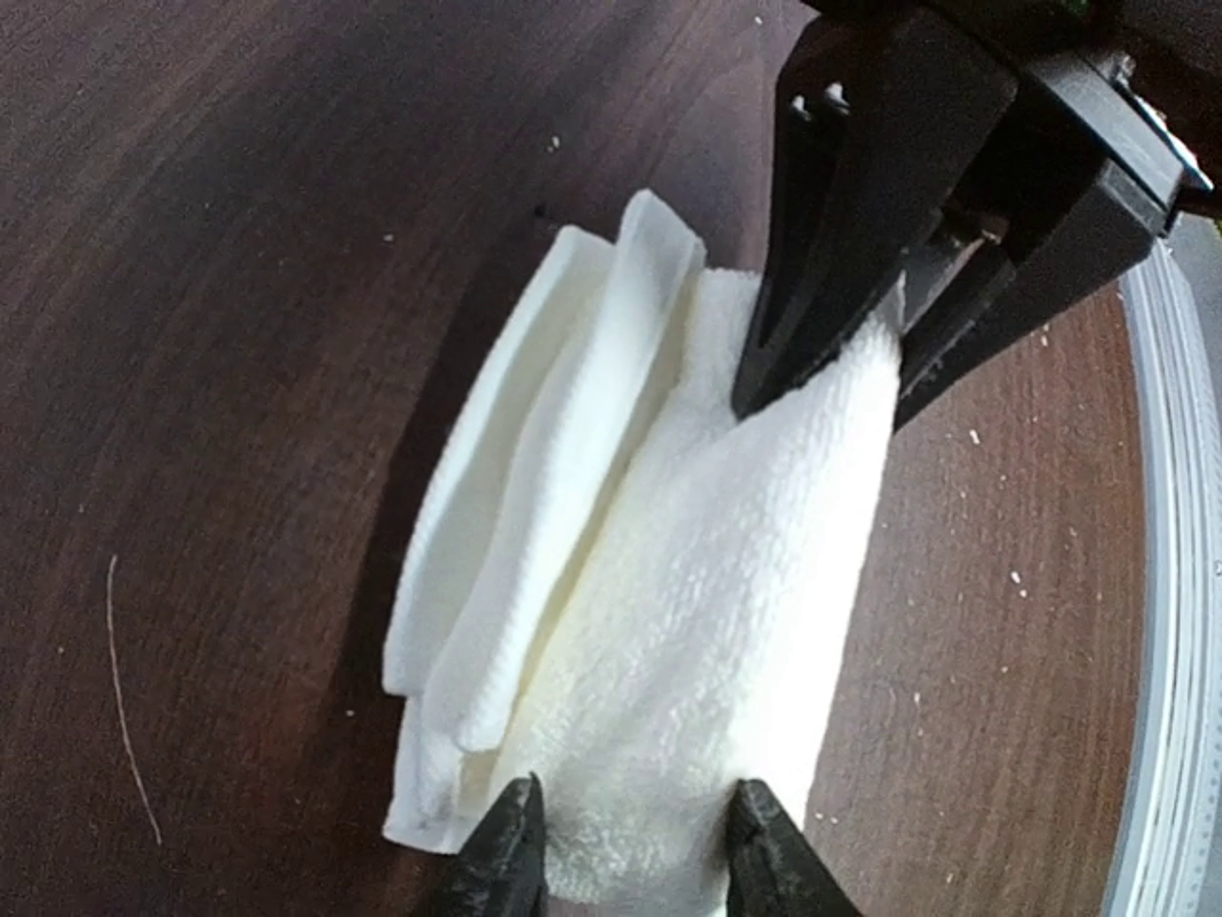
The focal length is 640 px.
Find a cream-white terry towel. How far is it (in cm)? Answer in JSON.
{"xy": [634, 564], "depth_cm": 10.8}
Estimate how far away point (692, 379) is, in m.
0.13
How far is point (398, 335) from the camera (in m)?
0.13
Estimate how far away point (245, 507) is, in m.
0.11
